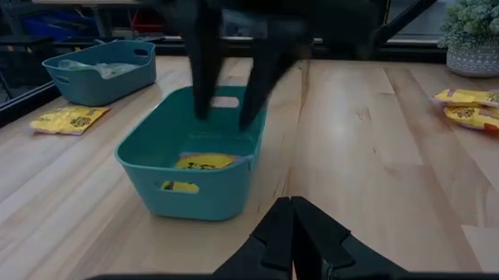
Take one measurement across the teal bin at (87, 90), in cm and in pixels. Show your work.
True size ≈ 14.7 cm
Opposite edges: (57, 86), (154, 60)
Size in pixels = √((154 - 57)² + (86 - 60)²) = 100 px
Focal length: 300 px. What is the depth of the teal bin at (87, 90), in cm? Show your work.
Depth = focal length · true size / size in pixels = 300 · 14.7 / 100 = 44.1 cm
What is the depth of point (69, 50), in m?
2.151
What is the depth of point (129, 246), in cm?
22.0
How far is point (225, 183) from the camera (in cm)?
21.0
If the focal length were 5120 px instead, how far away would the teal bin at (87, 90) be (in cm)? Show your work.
Depth = focal length · true size / size in pixels = 5120 · 14.7 / 100 = 752.6 cm
